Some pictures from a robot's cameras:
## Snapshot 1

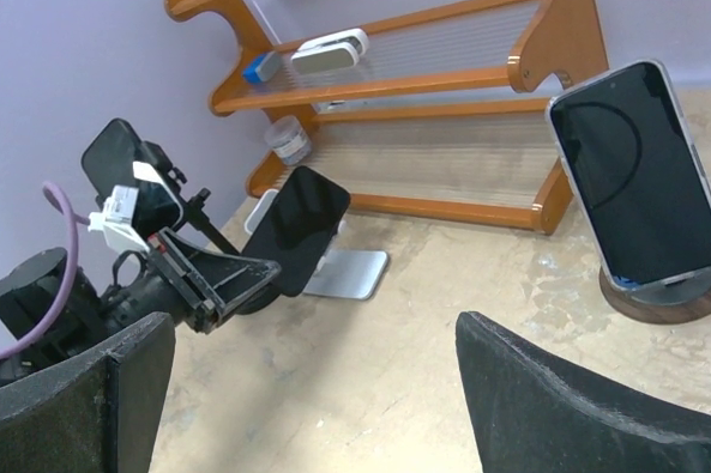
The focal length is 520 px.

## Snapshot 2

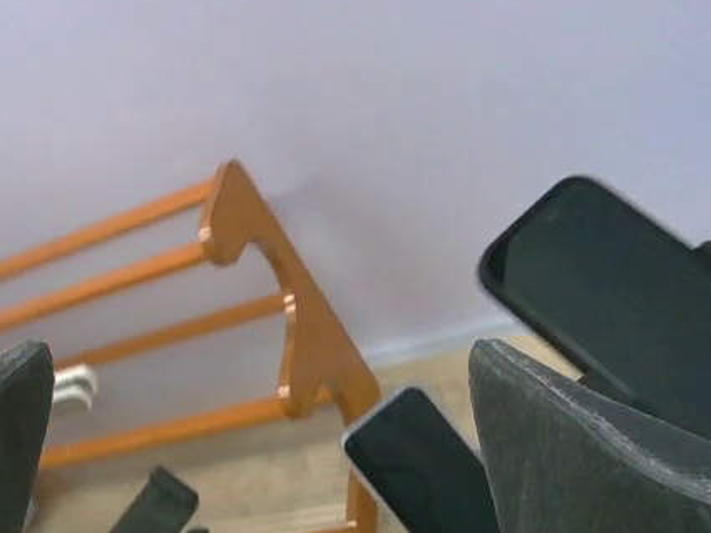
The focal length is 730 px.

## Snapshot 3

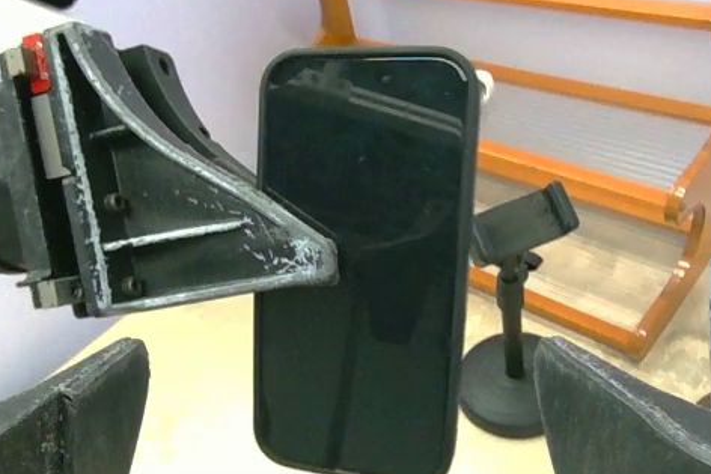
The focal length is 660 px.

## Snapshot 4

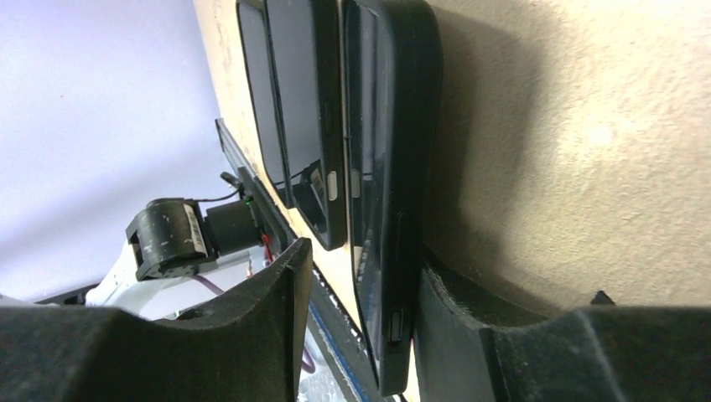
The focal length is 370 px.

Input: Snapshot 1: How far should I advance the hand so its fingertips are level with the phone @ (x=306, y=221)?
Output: Approx. 31.3 cm.
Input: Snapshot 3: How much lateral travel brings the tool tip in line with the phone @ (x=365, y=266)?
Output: Close to 0.7 cm to the right.
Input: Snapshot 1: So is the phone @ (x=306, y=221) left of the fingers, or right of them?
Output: Pretty sure it's left.
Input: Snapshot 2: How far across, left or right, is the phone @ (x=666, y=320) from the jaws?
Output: Roughly 16.5 cm to the right.
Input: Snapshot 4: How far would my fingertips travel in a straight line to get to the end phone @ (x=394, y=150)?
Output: About 6.4 cm.
